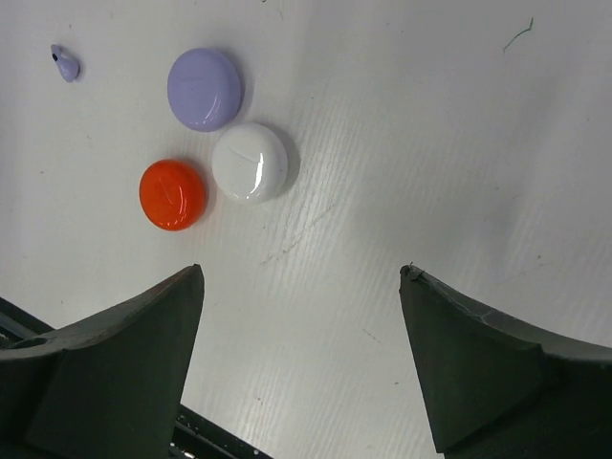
(1) If one sentence says the lilac round case at (205,91) is not left of centre and another says the lilac round case at (205,91) is not right of centre, which sentence is correct, the first or the second?
Solution: the second
(2) In which direction, right or left, would the earbud at (69,67) travel across the frame if it were taken away from the middle?
Solution: left
(3) Suppose someone pokes the earbud at (69,67) so it slides left in the picture; does it go away from the centre or toward the centre of the frame?
Solution: away from the centre
